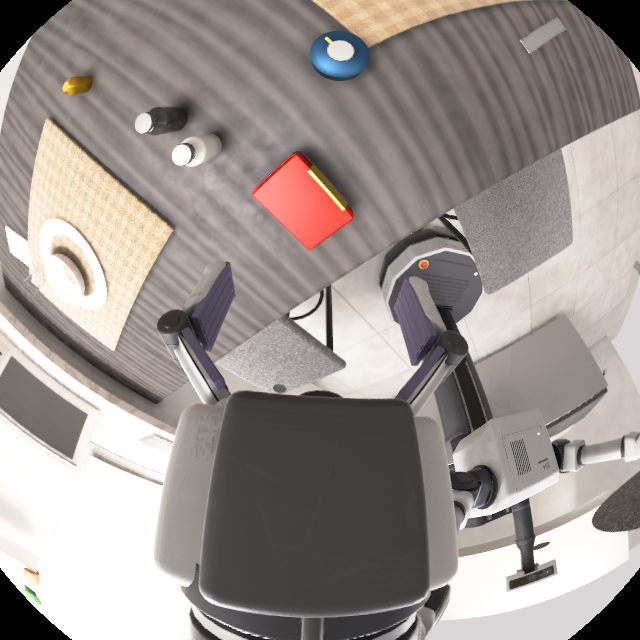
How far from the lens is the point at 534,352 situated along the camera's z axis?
1533 millimetres

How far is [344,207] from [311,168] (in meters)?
0.07

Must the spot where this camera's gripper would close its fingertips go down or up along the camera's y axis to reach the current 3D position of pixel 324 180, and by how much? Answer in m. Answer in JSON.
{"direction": "up", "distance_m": 0.157}

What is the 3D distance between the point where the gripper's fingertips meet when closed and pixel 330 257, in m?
0.31

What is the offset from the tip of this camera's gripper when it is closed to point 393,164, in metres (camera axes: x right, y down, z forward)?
(0.113, -0.216, 0.172)

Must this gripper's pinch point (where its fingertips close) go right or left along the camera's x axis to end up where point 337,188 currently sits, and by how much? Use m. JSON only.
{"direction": "right", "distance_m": 0.029}

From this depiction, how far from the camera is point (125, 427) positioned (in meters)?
0.92

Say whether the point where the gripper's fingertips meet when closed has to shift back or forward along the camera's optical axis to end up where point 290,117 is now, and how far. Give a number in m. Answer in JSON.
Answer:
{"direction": "forward", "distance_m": 0.125}

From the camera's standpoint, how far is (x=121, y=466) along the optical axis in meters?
1.02

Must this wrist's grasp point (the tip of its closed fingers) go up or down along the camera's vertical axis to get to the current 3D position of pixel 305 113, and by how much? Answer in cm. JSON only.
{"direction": "up", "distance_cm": 27.0}

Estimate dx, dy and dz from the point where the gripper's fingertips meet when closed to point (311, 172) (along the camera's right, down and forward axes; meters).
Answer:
(-0.009, -0.161, 0.127)

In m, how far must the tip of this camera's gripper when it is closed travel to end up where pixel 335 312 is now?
1.43

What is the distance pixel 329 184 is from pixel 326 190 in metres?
0.01

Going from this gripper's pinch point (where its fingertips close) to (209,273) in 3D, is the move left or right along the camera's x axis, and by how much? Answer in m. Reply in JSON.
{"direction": "left", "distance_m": 0.054}

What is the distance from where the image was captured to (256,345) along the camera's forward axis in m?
0.80

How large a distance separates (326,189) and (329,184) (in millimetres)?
12

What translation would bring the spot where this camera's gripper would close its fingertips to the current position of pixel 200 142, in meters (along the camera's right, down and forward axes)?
(-0.152, -0.209, 0.094)

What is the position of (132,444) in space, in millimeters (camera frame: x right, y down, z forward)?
(-1288, 855, 1172)

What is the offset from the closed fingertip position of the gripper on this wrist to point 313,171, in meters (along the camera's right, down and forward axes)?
(-0.006, -0.163, 0.128)

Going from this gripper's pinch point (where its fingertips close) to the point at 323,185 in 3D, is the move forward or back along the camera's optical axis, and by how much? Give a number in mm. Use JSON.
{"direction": "forward", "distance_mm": 139}
